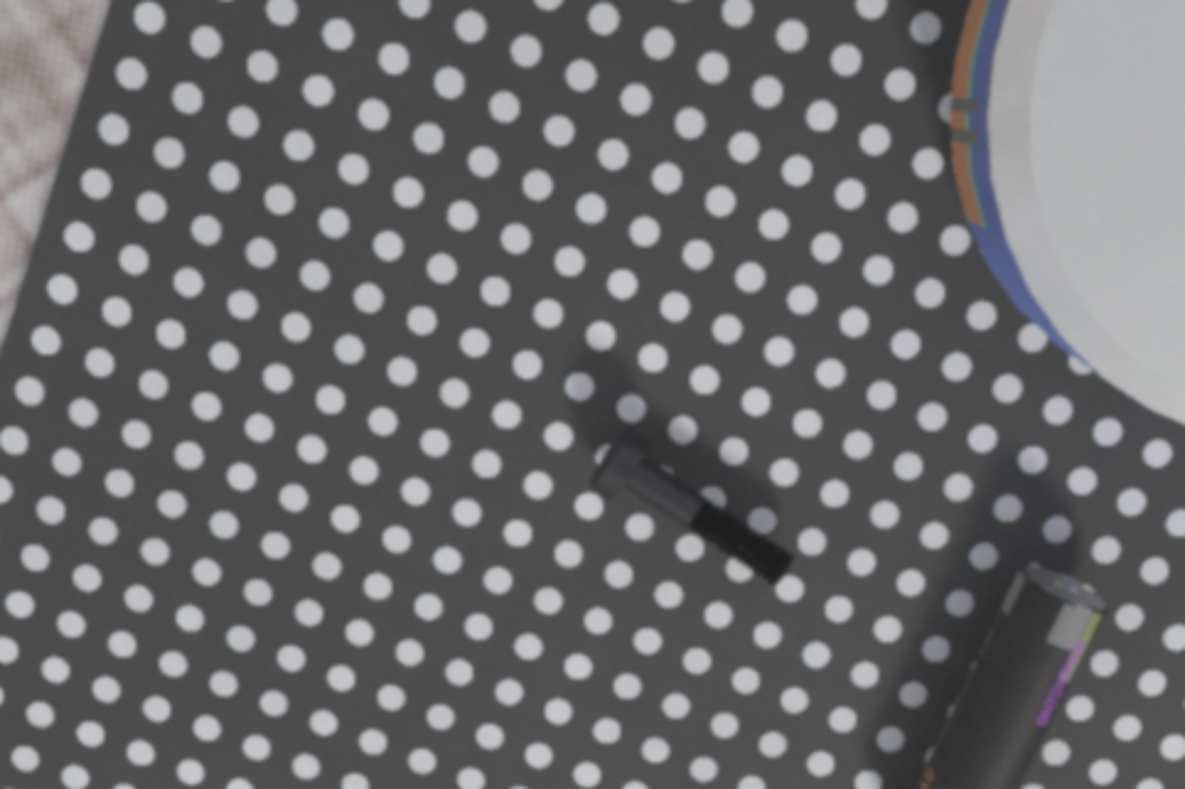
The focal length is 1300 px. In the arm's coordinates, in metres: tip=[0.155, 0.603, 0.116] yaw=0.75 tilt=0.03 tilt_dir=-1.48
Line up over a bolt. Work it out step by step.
Bolt: pixel (687, 505)
Spot straight below the gripper: (706, 531)
Error right in the picture ≈ -0.003 m
Error up in the picture ≈ 0.006 m
Picture right, in the arm's axes = (cos(yaw), sin(yaw)) = (cos(0.75), sin(0.75)) = (0.732, 0.682)
Picture up, in the arm's axes = (-sin(yaw), cos(yaw)) = (-0.682, 0.732)
Move = error right * picture right + error up * picture up = -0.003 * (0.732, 0.682) + 0.006 * (-0.682, 0.732) = (-0.006, 0.002) m
New position = tip + move = (0.155, 0.603) + (-0.006, 0.002) = (0.149, 0.605) m
Distance to move = sqrt((-0.006)^2 + 0.002^2) = 0.006 m
Lined up to begin with (within 0.02 m)? 0.006 < 0.02, so yes
